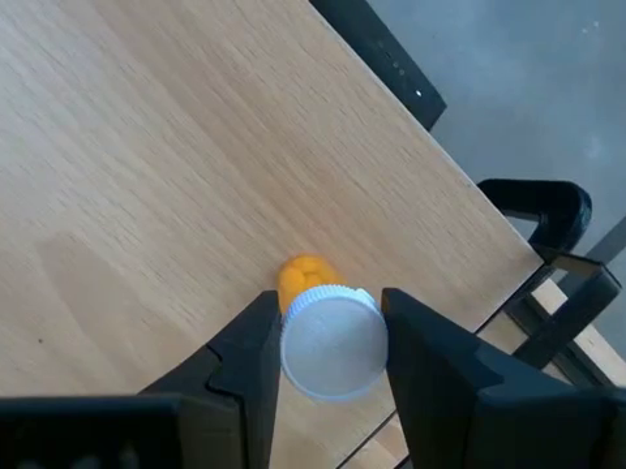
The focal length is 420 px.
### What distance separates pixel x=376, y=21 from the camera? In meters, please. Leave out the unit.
0.611

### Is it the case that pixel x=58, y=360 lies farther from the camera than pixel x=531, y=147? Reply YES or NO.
NO.

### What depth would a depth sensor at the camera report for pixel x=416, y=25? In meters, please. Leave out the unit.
1.122

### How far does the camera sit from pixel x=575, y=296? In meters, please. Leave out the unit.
0.139

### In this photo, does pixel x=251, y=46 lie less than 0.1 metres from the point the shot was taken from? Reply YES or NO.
NO.

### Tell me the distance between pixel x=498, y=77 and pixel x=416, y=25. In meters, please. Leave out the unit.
0.268

